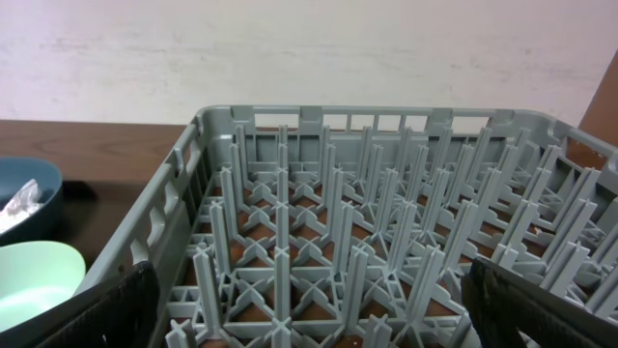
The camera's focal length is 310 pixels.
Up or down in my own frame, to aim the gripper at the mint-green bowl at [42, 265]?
down
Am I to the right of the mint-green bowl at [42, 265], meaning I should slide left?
yes
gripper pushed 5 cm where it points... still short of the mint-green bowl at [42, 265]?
yes
